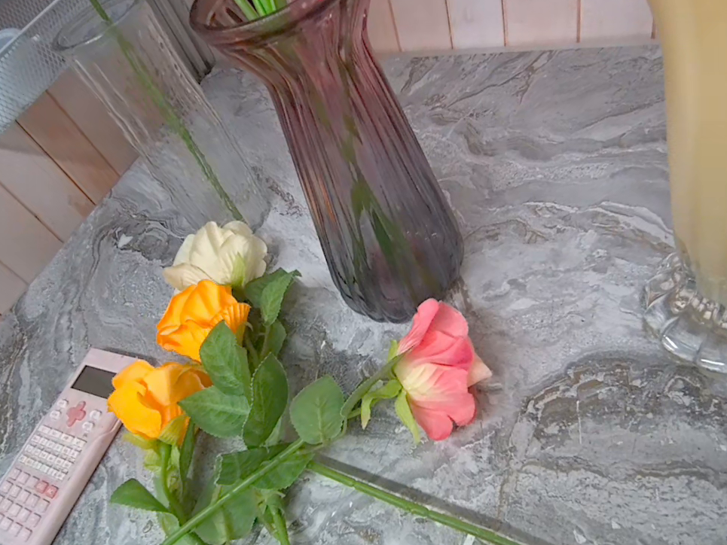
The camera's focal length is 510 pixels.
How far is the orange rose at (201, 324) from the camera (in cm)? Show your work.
True span ≈ 5.8 cm
Opposite edges: (184, 356), (224, 286)
Apparent span = √((224 − 184)² + (356 − 286)²) = 81 px
Distance = focal length × true span / apparent span = 510 × 5.8 / 81 = 36.5 cm
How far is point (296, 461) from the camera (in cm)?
32.8
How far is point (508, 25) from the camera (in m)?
0.556
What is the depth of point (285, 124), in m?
0.295
